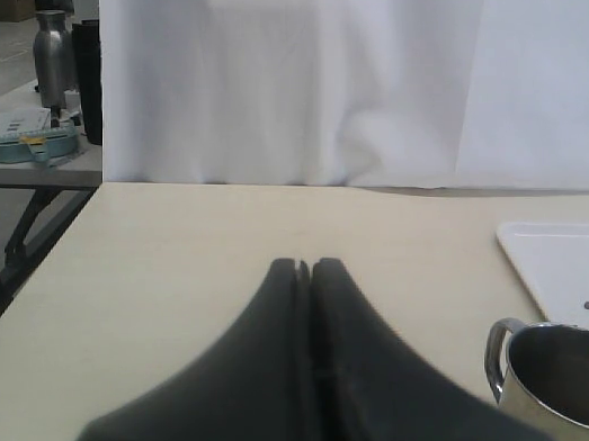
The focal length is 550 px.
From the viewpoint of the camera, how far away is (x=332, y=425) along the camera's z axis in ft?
0.225

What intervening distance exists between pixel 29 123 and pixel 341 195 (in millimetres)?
597

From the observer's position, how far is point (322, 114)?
664 millimetres

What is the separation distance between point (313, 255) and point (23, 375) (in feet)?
0.904

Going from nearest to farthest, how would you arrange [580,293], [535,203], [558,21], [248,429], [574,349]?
[248,429] < [574,349] < [580,293] < [558,21] < [535,203]

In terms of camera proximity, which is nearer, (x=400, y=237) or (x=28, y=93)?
(x=400, y=237)

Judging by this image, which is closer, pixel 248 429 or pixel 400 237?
pixel 248 429

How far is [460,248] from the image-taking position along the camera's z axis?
0.593 m

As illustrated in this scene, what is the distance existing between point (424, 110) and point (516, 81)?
112 millimetres

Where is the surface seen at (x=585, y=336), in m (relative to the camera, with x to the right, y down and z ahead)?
(0.165, 0.066, 0.319)

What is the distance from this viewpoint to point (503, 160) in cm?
69.2

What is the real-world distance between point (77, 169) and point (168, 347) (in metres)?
0.440

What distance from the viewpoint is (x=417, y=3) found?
0.601 meters

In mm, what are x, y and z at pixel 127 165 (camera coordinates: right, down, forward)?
(-216, -71, 726)

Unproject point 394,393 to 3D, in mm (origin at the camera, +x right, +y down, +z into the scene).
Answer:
(12, 21, 69)

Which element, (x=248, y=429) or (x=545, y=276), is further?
(x=545, y=276)

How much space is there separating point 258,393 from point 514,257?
0.558 m

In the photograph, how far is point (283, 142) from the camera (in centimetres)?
69.5

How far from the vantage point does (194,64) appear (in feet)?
2.139

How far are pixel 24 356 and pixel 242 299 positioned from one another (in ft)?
0.582

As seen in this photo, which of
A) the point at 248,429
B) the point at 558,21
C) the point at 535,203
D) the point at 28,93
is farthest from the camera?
the point at 28,93

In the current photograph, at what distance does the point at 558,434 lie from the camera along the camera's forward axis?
284mm

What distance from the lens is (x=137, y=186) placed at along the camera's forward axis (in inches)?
28.67
